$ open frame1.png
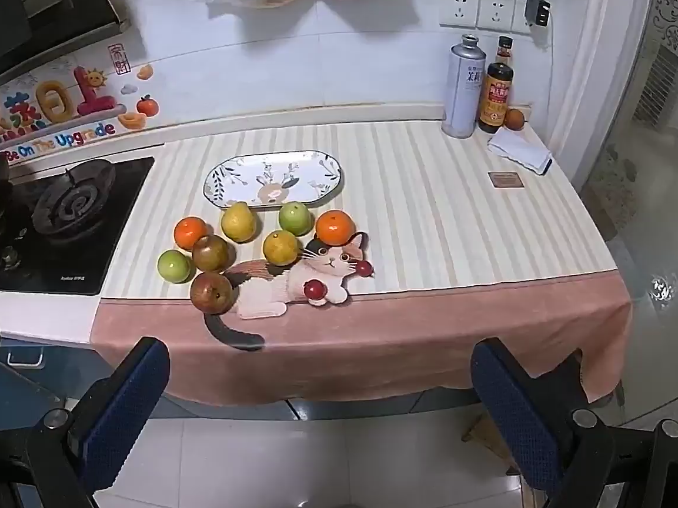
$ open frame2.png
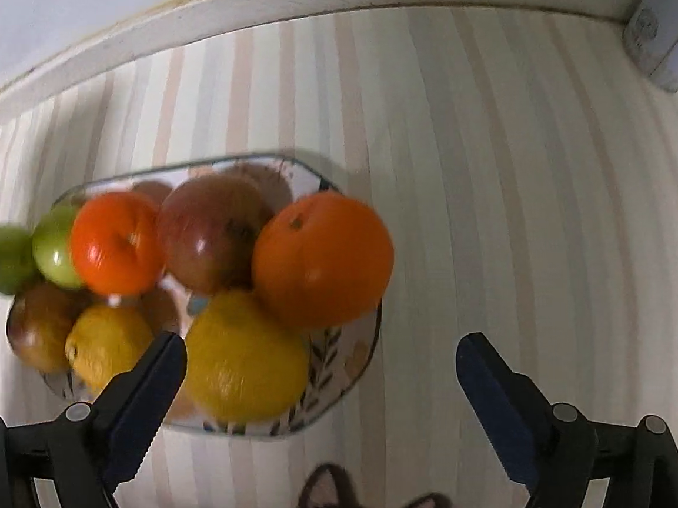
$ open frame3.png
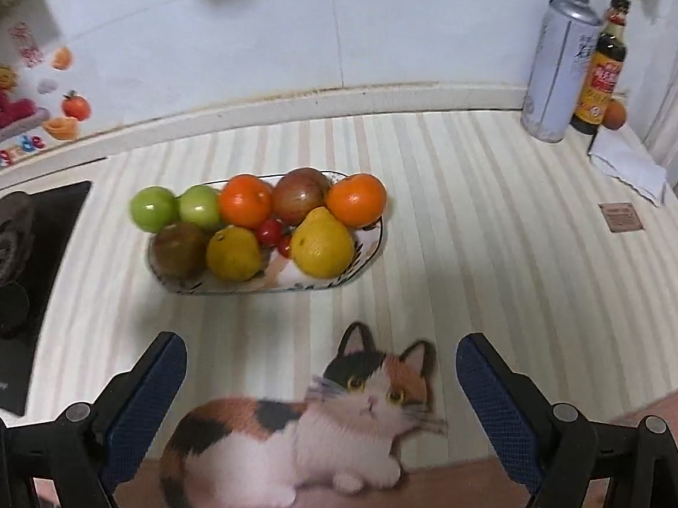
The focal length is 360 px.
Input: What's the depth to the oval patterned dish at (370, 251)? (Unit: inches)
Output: 14.6 in
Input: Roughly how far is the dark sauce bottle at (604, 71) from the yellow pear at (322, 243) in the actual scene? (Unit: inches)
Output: 19.3 in
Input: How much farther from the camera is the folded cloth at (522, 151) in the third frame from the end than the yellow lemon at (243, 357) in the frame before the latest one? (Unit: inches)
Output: 23.3 in
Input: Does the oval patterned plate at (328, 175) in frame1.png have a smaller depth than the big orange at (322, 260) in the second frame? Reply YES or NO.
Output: NO
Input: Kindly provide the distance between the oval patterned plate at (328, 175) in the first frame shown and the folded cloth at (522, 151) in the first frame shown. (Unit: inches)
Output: 18.1 in
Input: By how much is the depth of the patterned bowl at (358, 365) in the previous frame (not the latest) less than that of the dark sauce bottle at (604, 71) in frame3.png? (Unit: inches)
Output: 8.0 in
